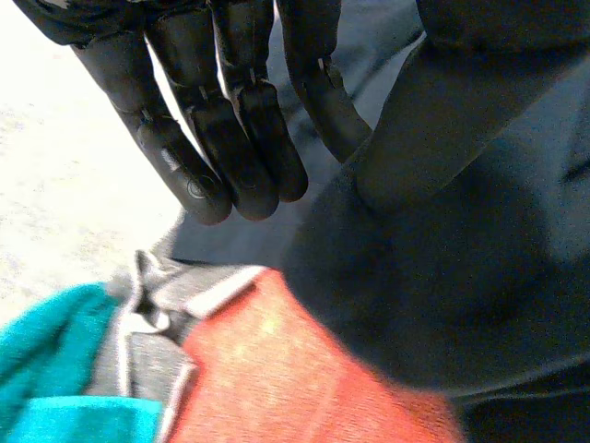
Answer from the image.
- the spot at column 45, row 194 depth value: 0.515 m
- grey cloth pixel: column 147, row 341
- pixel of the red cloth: column 304, row 369
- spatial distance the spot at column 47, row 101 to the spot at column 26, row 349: 0.366 m
